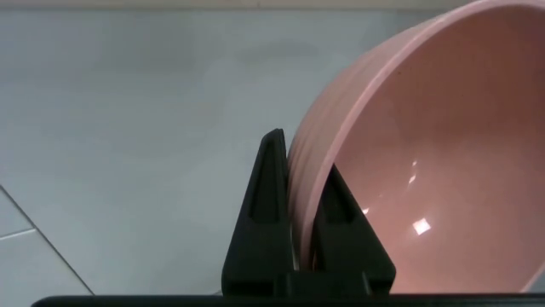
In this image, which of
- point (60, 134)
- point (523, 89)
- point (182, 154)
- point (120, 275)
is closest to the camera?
point (523, 89)

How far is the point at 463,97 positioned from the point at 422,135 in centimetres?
2.7

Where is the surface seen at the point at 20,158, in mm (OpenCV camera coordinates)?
(-207, 1, 225)

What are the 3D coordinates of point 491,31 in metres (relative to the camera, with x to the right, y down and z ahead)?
(0.078, -0.044, 0.099)

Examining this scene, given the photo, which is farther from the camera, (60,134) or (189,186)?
(189,186)

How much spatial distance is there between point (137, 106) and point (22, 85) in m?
0.075

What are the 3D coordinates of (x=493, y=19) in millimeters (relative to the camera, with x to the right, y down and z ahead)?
(72, -45, 91)

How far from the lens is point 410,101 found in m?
0.138

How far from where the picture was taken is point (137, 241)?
0.370 metres

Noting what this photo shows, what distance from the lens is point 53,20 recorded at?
0.203 m

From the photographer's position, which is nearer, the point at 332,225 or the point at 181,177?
the point at 332,225

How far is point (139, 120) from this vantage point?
25.1cm

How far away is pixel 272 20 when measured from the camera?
0.280m

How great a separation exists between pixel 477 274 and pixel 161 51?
253 millimetres

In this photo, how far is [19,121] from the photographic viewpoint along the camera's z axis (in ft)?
0.674

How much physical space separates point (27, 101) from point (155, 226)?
8.48 inches

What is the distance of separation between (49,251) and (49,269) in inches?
1.56

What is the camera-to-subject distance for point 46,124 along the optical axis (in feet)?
0.708

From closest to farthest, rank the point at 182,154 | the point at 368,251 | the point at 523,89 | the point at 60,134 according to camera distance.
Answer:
1. the point at 368,251
2. the point at 523,89
3. the point at 60,134
4. the point at 182,154

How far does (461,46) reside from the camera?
0.109 m

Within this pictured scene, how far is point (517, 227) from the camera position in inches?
5.58

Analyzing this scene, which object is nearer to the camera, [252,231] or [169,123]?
[252,231]

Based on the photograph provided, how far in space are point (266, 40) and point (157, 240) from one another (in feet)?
0.998
